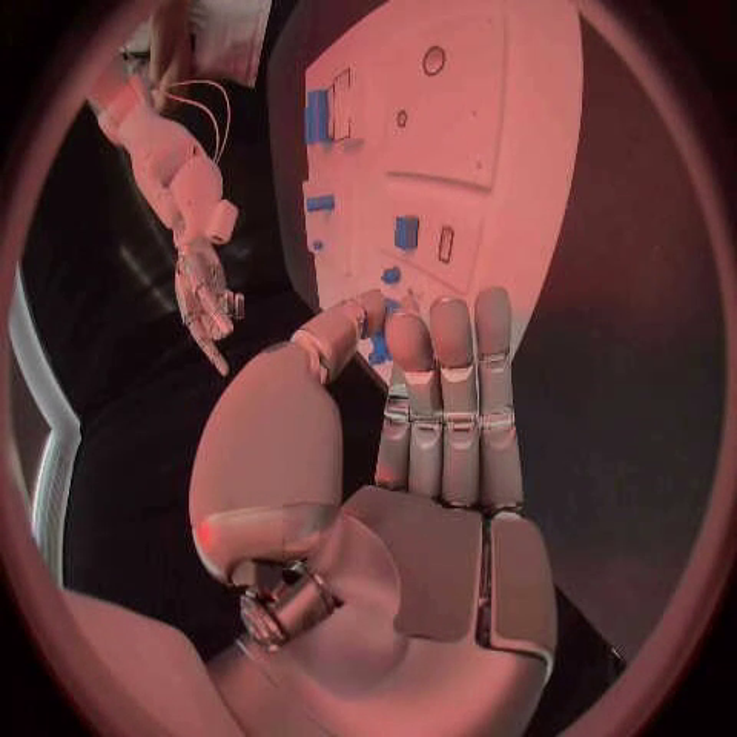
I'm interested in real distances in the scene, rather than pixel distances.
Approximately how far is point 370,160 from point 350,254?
0.11 metres

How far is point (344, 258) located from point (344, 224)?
0.134 feet

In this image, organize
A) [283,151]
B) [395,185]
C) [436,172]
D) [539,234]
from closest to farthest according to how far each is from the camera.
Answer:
[539,234] → [436,172] → [395,185] → [283,151]

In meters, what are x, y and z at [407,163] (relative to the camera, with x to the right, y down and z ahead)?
(0.033, -0.143, 0.147)

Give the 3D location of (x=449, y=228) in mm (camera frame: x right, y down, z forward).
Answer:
(64, -90, 146)

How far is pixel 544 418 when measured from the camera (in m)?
0.14

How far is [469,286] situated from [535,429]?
117 mm

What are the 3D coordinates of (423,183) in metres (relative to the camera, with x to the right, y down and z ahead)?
(0.045, -0.127, 0.148)

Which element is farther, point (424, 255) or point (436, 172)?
point (424, 255)

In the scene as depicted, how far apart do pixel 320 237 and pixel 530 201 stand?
30.1 centimetres

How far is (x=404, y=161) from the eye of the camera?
14.8 cm

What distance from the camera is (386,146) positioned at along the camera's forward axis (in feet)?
0.51

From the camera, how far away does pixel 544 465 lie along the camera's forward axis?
0.14m

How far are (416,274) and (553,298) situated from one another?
0.414 ft

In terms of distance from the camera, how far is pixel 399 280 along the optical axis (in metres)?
0.22

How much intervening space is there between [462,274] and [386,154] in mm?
121

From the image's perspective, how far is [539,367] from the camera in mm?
130

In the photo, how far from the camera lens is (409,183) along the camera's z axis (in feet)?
0.52

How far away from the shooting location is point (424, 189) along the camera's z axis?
0.15 m

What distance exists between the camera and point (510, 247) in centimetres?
11.8

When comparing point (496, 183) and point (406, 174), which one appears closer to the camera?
point (496, 183)

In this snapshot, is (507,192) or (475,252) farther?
(475,252)

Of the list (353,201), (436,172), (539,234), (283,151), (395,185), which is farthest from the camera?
(283,151)
